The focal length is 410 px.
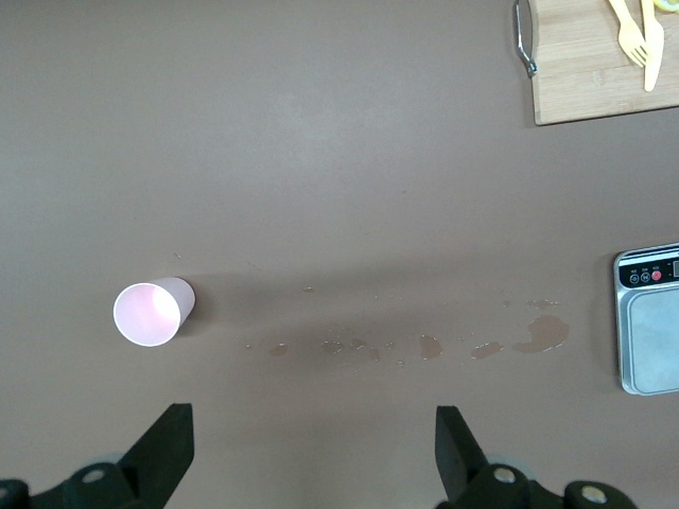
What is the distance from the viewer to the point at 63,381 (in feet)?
1.88

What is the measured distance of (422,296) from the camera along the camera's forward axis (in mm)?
559

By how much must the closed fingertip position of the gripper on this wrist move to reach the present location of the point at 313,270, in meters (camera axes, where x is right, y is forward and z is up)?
(-0.029, 0.386, 0.047)

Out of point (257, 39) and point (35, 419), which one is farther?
point (35, 419)

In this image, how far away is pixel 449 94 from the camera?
0.52 metres

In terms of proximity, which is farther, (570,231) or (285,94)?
(570,231)

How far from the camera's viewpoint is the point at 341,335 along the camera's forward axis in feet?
1.86

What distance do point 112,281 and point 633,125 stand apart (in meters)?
0.71

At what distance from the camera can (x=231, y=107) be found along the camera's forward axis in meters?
0.51

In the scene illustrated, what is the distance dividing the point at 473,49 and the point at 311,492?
2.134 ft

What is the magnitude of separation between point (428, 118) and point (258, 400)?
446 millimetres

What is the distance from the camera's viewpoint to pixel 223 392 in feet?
1.90

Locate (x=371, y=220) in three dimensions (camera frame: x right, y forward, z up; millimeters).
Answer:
(38, 541, 51)

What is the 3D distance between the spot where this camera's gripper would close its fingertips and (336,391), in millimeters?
435

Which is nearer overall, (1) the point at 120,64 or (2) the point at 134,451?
(2) the point at 134,451

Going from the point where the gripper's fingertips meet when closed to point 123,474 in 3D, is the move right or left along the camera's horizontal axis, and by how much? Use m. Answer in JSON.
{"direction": "left", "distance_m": 0.046}

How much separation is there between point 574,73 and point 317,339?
1.553 ft

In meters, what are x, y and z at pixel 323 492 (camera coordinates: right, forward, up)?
(-0.029, 0.607, -0.347)

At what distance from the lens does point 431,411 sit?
0.59 metres

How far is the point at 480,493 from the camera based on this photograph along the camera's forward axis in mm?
97

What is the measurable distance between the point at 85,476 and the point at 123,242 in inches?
19.67

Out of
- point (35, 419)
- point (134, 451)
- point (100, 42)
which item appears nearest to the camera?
point (134, 451)

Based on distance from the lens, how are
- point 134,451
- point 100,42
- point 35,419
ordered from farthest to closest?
point 35,419
point 100,42
point 134,451

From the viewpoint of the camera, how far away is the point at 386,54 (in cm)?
50.6

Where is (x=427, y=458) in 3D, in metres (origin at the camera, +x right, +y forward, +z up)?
(0.124, 0.600, -0.293)

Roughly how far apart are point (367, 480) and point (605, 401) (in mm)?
364

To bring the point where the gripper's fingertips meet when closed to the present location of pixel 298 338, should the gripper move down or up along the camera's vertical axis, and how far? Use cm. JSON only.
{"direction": "down", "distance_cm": 4.7}
